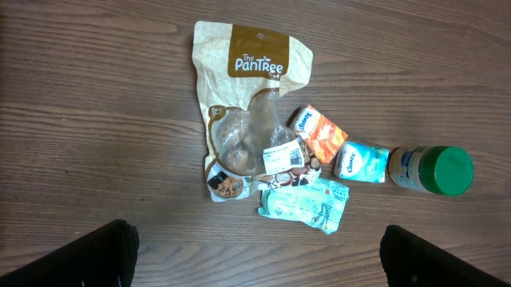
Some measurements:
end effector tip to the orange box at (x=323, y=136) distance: 27.8 cm
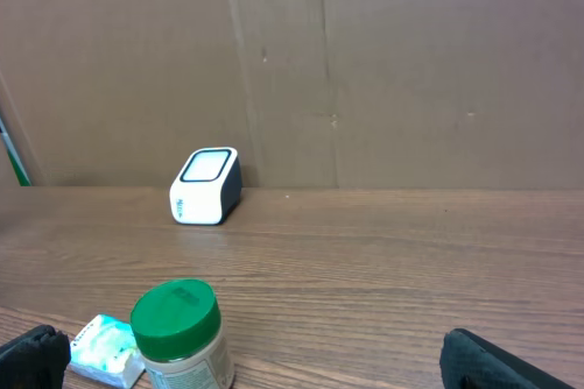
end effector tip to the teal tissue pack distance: 28.2 cm
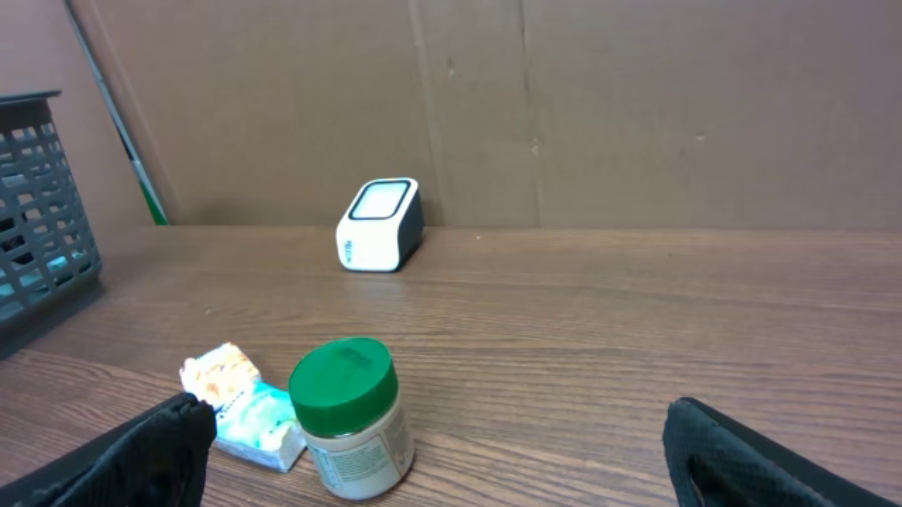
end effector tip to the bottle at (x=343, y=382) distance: 19.4 cm
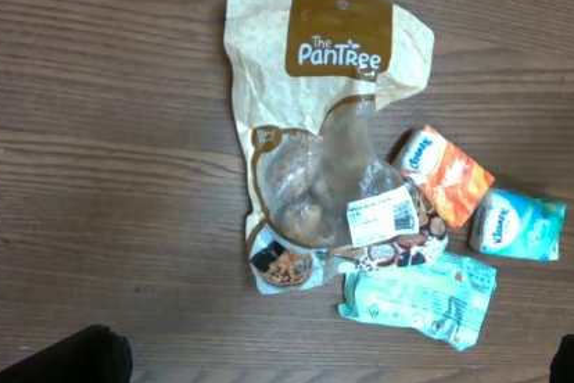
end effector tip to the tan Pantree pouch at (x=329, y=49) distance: 22.9 cm
